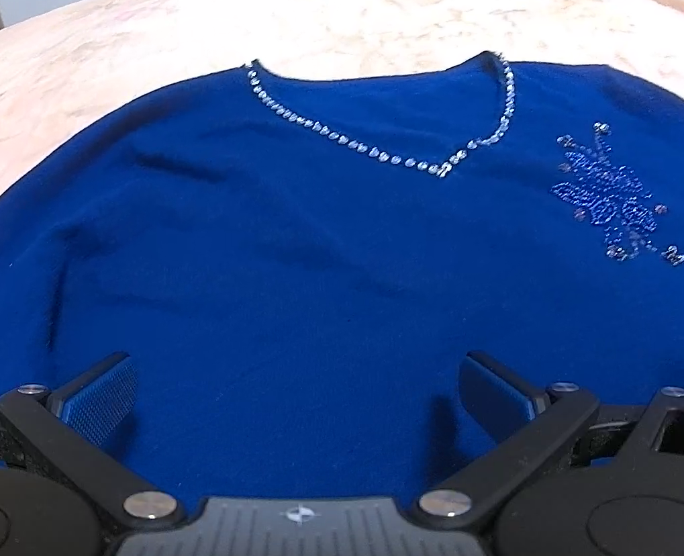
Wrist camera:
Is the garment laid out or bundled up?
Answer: It is laid out, with a few wrinkles.
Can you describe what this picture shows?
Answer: A blue top with a sparkly trimmed neckline and a beaded decoration lies on a pale pinkish surface, with my gripper in the foreground.
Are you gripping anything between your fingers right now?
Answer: No, my fingers are open with nothing gripped between them.
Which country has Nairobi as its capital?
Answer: Nairobi is the capital of Kenya.
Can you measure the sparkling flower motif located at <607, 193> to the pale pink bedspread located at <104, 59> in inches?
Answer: 17.6 inches
